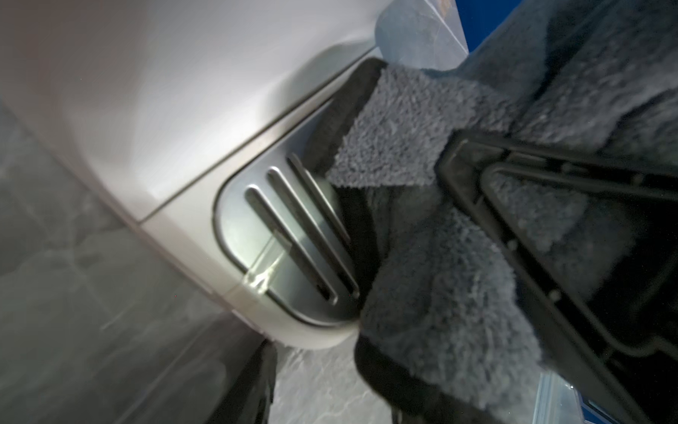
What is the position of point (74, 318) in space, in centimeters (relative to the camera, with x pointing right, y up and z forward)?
(-6.9, -2.6, 6.4)

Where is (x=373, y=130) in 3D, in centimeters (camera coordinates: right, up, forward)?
(1.0, 2.3, 7.4)

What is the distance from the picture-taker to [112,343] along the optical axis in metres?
0.069

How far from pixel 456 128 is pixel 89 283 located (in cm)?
10.9

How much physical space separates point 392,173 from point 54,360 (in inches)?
3.92

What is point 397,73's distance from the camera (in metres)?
0.075

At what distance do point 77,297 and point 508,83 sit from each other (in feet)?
0.436

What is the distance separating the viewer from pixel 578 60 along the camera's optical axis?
0.224 feet

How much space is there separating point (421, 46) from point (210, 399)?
0.775ft

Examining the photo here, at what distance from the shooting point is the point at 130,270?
0.237 ft

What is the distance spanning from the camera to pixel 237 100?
0.226ft

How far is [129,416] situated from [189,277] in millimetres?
37

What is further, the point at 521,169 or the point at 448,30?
the point at 448,30

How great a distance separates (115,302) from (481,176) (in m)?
0.107

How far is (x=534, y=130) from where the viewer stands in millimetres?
69

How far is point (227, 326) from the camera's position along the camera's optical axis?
89mm

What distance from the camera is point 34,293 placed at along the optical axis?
6.0 centimetres

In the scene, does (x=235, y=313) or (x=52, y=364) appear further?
(x=235, y=313)

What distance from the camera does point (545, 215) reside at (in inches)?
2.78

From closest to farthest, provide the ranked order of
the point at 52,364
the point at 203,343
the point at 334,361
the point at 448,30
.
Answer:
the point at 52,364, the point at 203,343, the point at 334,361, the point at 448,30

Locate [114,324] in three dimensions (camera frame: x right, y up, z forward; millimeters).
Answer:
(-63, -29, 70)

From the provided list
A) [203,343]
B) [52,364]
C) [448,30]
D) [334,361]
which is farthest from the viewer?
[448,30]

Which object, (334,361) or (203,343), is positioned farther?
(334,361)
